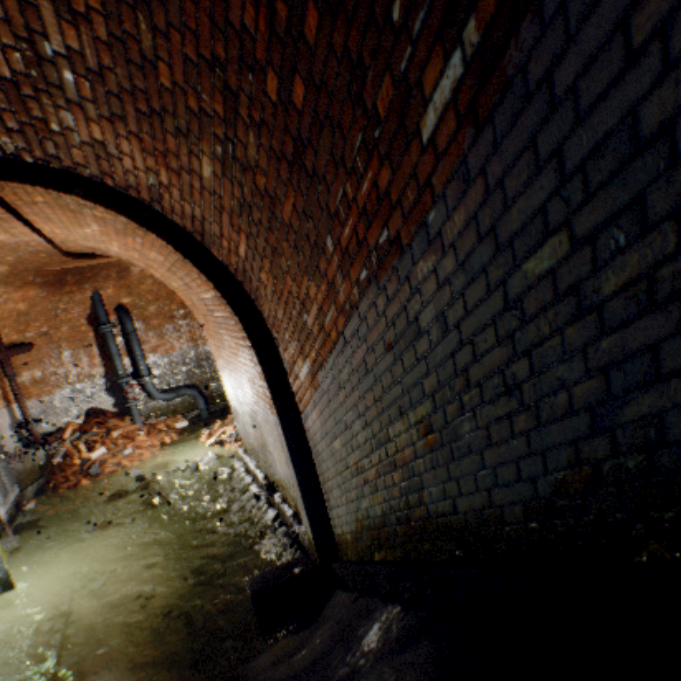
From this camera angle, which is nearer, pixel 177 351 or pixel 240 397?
pixel 240 397

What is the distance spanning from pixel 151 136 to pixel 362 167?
1890mm

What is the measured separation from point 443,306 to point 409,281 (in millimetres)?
264

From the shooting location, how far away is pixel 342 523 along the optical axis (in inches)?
183

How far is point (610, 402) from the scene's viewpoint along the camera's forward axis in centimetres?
151

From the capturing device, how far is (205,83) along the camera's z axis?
3.07m

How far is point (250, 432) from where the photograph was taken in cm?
850

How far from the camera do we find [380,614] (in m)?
3.28

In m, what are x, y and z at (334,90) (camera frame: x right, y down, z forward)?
(-0.02, -1.06, 2.42)

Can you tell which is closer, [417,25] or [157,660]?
[417,25]

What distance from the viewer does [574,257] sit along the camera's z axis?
59.6 inches

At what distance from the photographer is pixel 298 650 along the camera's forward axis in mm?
4056

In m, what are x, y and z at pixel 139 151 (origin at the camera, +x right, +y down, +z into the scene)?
(-1.38, -1.28, 3.83)

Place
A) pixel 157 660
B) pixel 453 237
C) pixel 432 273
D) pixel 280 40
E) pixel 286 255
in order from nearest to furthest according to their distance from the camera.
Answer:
1. pixel 453 237
2. pixel 432 273
3. pixel 280 40
4. pixel 286 255
5. pixel 157 660

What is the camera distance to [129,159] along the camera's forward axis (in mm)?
3936

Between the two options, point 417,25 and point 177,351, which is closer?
point 417,25

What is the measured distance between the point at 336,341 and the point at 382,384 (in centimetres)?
60

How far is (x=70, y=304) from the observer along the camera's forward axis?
12121 millimetres

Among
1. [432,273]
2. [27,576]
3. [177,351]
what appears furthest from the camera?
[177,351]

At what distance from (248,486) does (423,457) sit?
6545 millimetres

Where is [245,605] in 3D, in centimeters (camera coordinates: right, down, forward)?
(-111, 310, 584)

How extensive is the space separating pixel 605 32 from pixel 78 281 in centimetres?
1232

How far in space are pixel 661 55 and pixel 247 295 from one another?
3.81 metres
